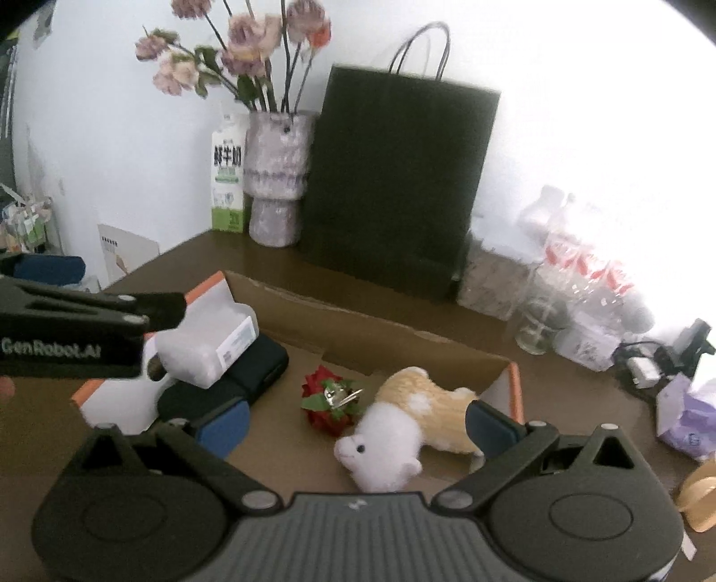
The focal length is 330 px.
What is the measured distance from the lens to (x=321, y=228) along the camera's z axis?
52.5 cm

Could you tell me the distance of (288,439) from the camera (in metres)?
0.284

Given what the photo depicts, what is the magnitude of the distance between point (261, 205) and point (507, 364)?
0.474 m

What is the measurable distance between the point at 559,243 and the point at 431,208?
21.6 cm

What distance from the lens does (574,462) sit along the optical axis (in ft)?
0.202

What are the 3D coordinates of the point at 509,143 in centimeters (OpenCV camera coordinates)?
(24.3, -29.0, 44.1)

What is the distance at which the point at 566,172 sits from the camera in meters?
0.425

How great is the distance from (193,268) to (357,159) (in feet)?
1.027

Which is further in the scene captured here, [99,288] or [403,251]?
[99,288]

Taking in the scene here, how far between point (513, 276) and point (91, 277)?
1.636 metres

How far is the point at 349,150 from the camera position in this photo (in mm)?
442

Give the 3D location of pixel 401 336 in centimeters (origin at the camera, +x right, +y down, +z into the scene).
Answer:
(4.2, 1.4, 33.0)

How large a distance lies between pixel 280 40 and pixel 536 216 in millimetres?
482

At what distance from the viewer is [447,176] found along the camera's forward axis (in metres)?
0.406

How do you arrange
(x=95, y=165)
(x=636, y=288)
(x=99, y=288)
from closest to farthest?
(x=636, y=288), (x=95, y=165), (x=99, y=288)

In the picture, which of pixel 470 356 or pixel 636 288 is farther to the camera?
pixel 636 288

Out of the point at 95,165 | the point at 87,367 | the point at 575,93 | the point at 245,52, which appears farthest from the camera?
the point at 95,165

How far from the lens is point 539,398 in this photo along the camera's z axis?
0.372 metres

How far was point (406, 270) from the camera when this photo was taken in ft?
1.650

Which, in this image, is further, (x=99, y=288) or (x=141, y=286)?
(x=99, y=288)

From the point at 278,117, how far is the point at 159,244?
65.8 centimetres

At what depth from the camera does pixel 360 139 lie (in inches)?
16.87

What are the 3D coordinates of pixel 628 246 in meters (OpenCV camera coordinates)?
(0.451, -0.129, 0.410)
